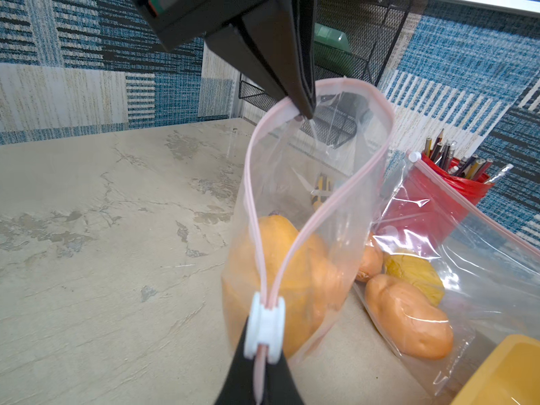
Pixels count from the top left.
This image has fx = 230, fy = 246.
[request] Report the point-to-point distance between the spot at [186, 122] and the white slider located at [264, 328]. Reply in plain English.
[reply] roughly 71.8 centimetres
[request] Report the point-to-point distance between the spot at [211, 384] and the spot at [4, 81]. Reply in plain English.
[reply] roughly 55.8 centimetres
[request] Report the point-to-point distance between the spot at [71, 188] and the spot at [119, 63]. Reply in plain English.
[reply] roughly 30.7 centimetres
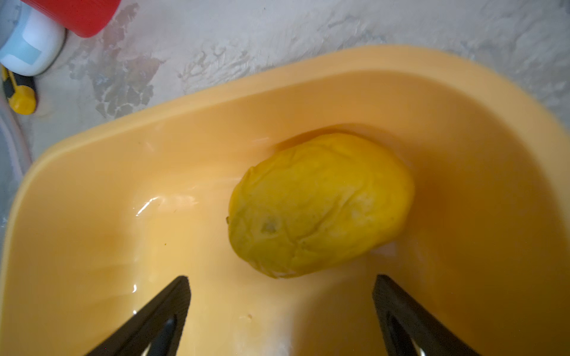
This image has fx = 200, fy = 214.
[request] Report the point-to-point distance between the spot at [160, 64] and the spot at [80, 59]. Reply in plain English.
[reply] roughly 14.9 centimetres
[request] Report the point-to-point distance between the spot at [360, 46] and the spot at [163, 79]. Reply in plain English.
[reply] roughly 18.4 centimetres
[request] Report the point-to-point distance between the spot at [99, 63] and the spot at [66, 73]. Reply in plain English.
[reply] roughly 6.9 centimetres
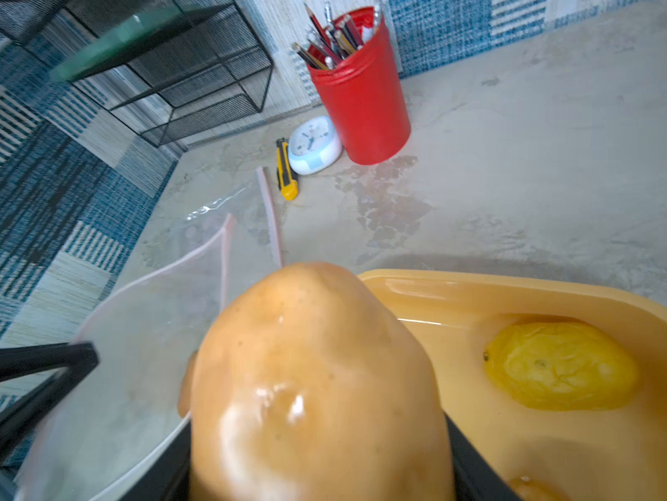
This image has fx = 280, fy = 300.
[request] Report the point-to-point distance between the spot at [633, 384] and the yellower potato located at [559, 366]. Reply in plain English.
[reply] roughly 4.3 centimetres
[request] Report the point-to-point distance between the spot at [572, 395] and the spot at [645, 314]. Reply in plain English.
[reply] roughly 6.6 centimetres
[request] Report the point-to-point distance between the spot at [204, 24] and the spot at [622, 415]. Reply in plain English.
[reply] roughly 74.3 centimetres
